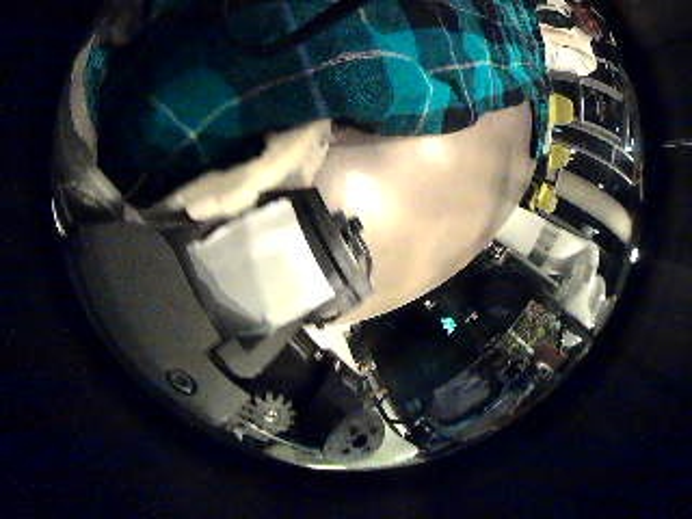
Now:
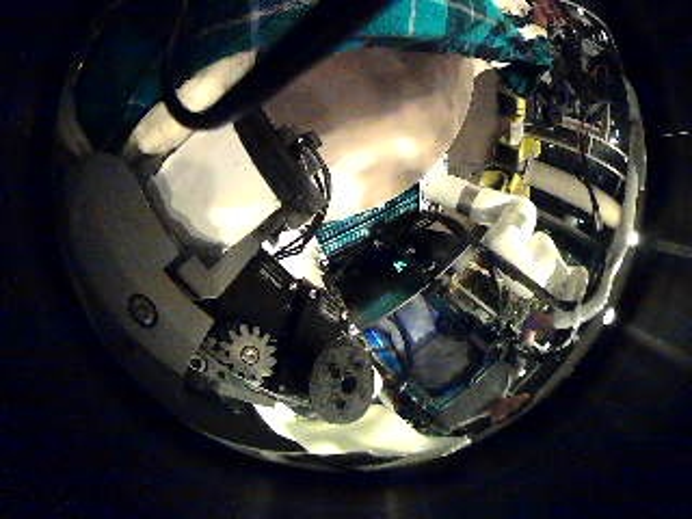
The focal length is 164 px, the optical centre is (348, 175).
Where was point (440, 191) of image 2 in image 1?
[513, 232]
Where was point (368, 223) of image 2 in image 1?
hidden
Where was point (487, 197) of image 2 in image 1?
[564, 245]
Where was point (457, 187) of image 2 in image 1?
[534, 228]
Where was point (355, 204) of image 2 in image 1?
[427, 287]
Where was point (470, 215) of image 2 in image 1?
[542, 265]
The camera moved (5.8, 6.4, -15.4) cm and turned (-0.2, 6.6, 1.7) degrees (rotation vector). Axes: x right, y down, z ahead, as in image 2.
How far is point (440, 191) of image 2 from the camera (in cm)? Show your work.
Same point in image 1: (513, 232)
Lens distortion: too large to triangulate
Depth by eye ~ 42.3 cm
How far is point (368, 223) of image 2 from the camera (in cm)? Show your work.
Same point in image 1: hidden, so can't triangulate
Depth by eye ~ 42.5 cm
